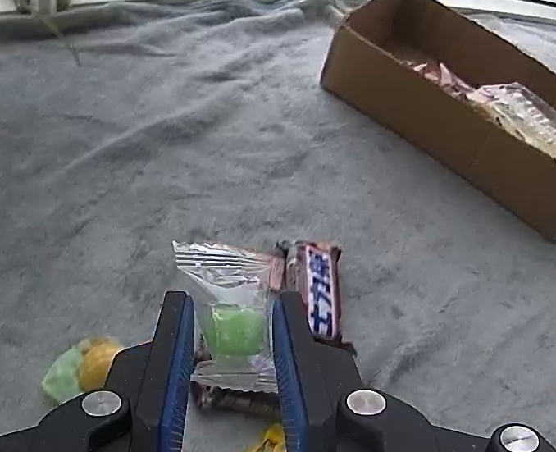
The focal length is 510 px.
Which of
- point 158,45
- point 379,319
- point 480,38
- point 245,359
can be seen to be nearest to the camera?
point 245,359

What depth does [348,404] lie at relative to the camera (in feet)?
0.265

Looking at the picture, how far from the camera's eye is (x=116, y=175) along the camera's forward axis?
0.303 meters

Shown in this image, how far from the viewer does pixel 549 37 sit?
684 millimetres

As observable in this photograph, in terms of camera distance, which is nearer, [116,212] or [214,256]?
[214,256]

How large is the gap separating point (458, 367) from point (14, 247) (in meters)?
0.262

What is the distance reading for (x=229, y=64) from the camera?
40.4 centimetres

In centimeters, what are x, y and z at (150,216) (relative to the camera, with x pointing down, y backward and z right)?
(-0.5, -29.1, -7.5)

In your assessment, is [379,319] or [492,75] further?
[492,75]

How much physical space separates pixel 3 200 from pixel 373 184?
0.248 meters

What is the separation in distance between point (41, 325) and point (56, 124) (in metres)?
0.152

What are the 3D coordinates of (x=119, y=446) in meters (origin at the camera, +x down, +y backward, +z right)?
(0.036, -0.073, -0.025)

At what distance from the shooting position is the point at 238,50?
1.404 ft

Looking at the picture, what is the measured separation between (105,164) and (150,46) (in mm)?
145

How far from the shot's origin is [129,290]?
0.846 feet

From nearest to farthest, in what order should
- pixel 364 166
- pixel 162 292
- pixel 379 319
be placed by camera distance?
pixel 162 292 → pixel 379 319 → pixel 364 166

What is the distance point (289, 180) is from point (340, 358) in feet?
0.814

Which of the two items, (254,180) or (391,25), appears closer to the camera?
(254,180)

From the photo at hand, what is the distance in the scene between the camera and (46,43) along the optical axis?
37.2cm

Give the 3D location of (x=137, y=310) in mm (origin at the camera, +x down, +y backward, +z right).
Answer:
(45, -252, -72)

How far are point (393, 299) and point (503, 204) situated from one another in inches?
5.89

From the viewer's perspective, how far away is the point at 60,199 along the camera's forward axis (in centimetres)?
28.1

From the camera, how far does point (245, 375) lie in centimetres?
12.4
